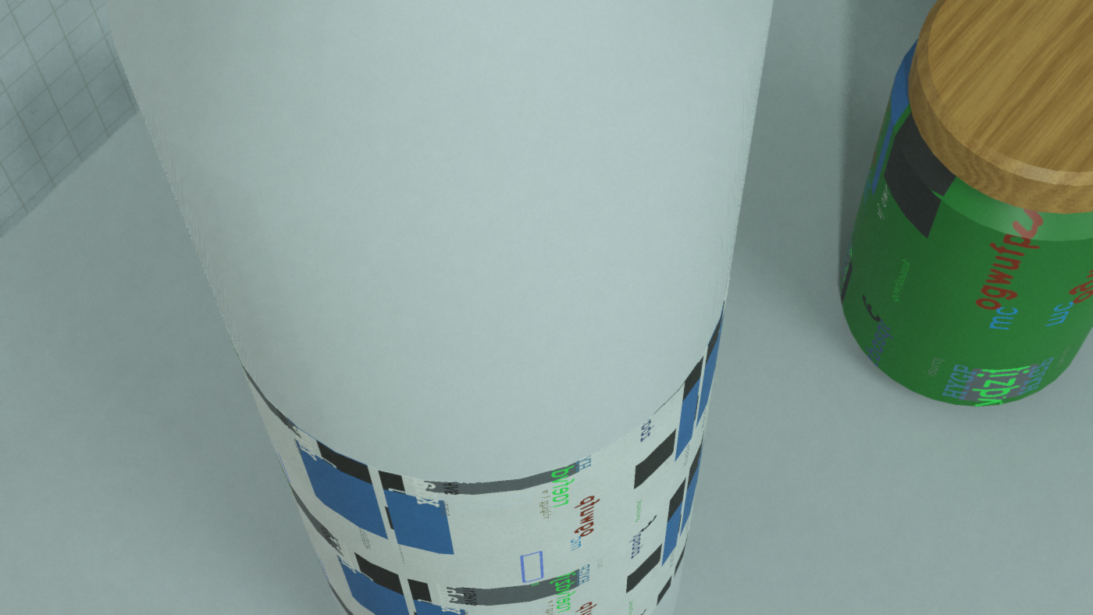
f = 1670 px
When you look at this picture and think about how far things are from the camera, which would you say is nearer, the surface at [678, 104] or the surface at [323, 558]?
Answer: the surface at [678, 104]
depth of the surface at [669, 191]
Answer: approximately 21.1 cm
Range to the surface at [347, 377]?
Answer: approximately 23.9 cm
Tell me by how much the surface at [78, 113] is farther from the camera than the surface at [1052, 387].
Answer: approximately 39.1 cm
